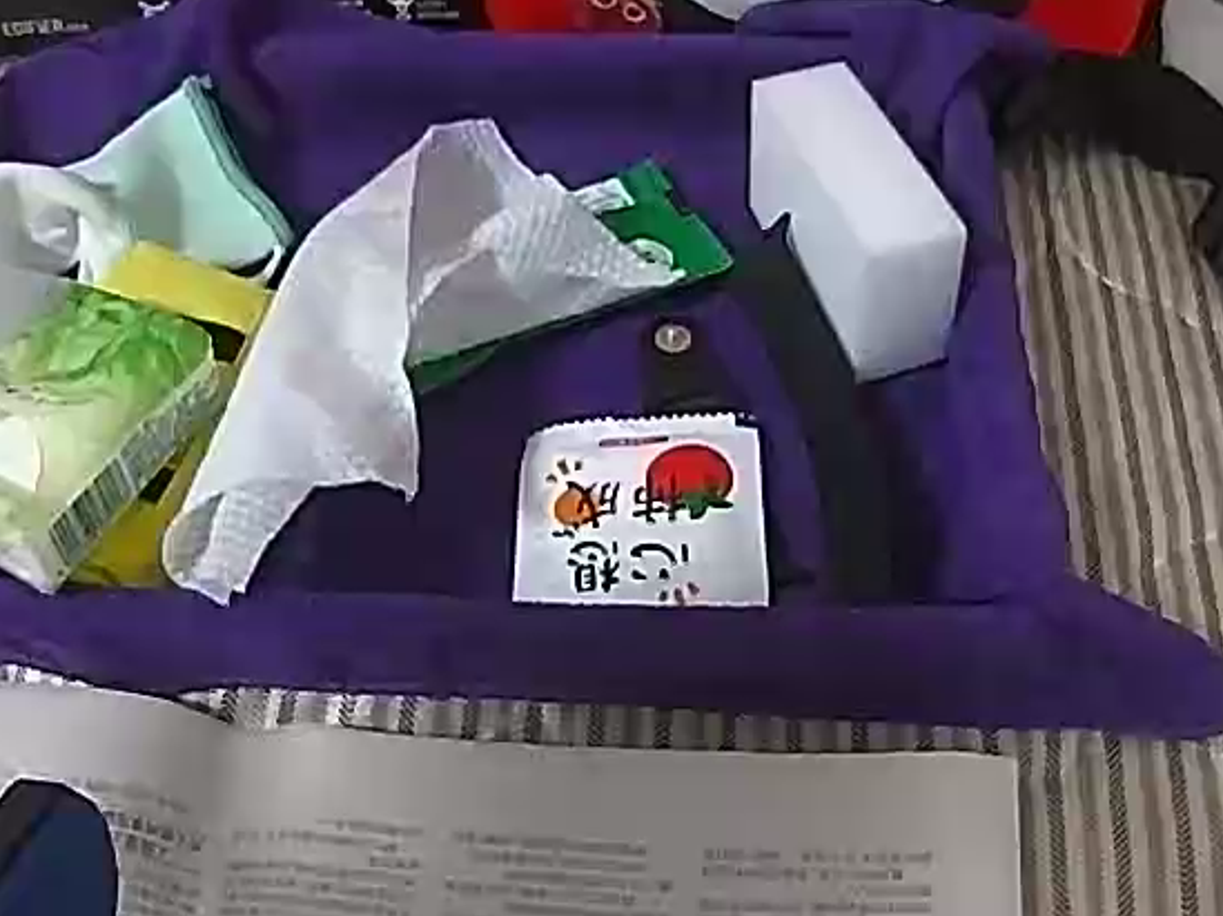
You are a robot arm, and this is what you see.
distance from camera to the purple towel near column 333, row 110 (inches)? 17.3 in
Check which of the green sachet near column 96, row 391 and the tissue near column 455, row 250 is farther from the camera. The tissue
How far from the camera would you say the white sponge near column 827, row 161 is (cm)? 36.5 cm
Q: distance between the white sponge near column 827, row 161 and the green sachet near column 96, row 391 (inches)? 7.8 in
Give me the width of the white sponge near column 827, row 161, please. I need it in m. 0.043 m
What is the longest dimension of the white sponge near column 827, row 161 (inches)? 3.6 in
